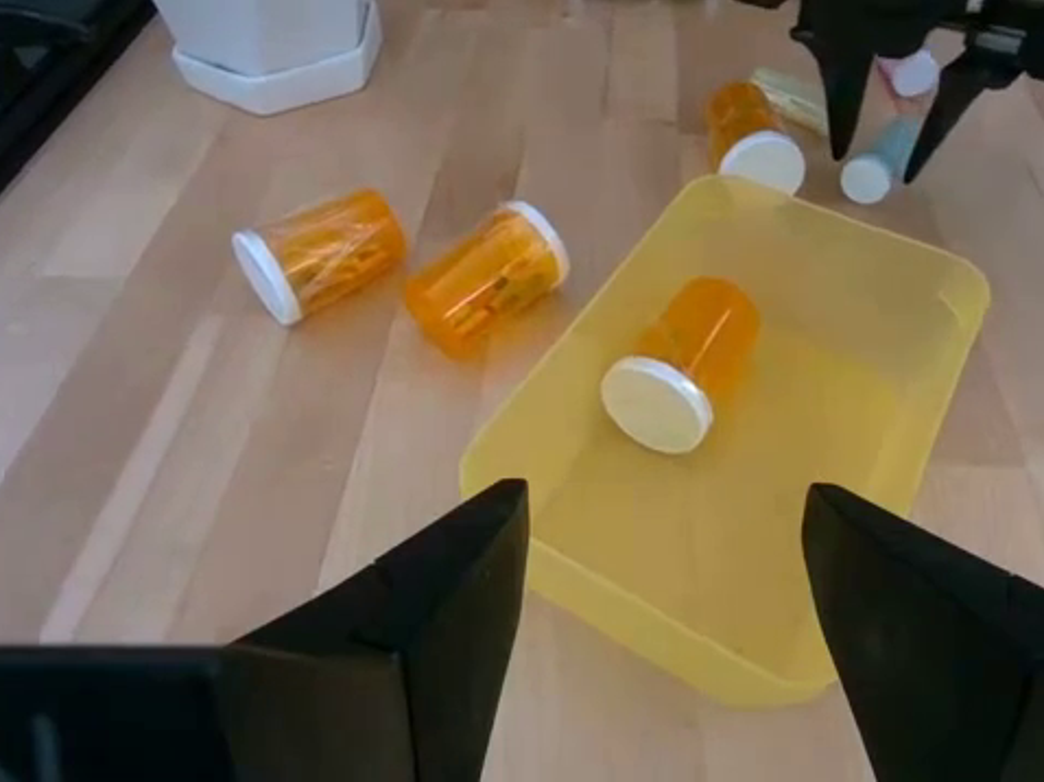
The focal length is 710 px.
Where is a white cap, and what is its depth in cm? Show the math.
Position in the image: (654, 398)
Endpoints: (616, 364), (696, 444)
Span in pixels = √((696 − 616)² + (444 − 364)²) = 113 px
Real span ≈ 4.5 cm
Depth = focal length × real span ÷ span in pixels = 710 × 4.5 ÷ 113 = 28.3 cm
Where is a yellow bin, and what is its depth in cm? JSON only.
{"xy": [665, 531], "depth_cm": 27.7}
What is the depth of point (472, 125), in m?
0.44
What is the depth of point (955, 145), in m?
0.44
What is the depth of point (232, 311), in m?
0.34
